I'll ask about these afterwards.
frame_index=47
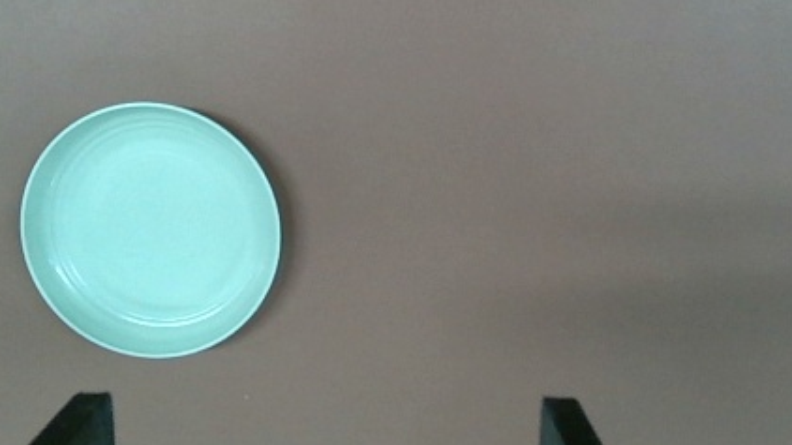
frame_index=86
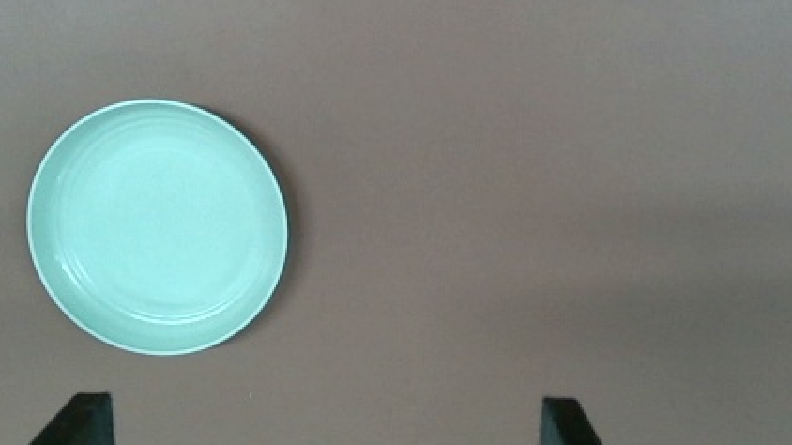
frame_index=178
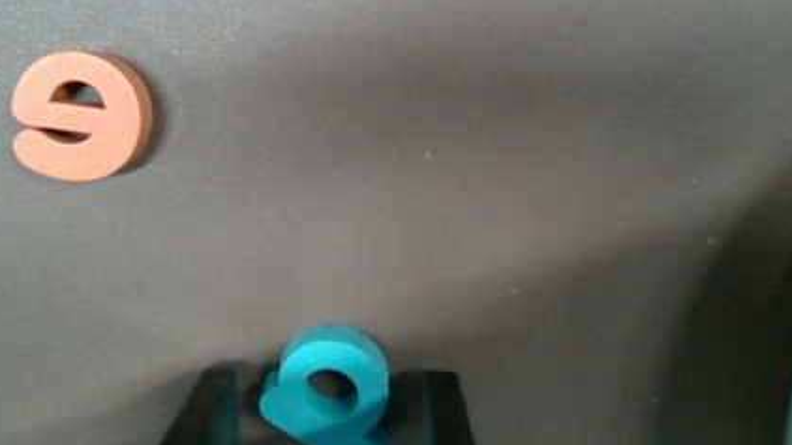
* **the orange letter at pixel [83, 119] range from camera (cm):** 14
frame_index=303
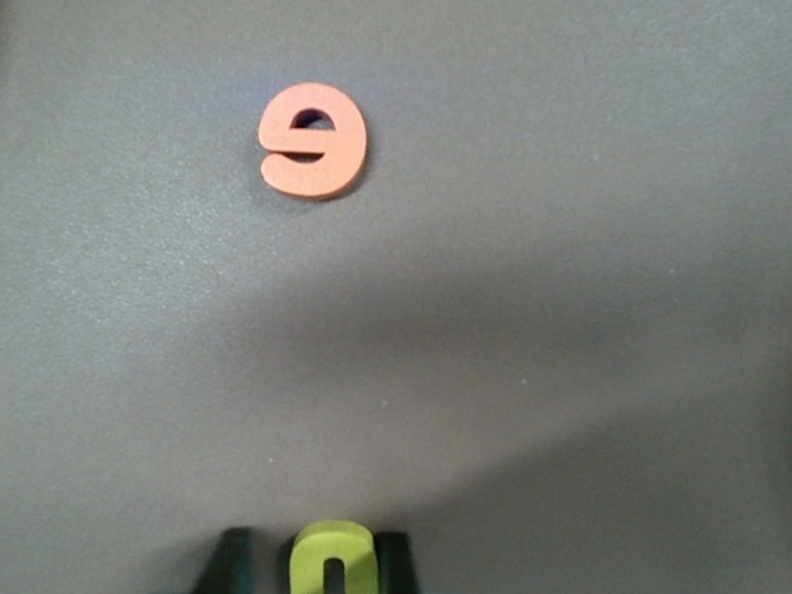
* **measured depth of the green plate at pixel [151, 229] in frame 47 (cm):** 57
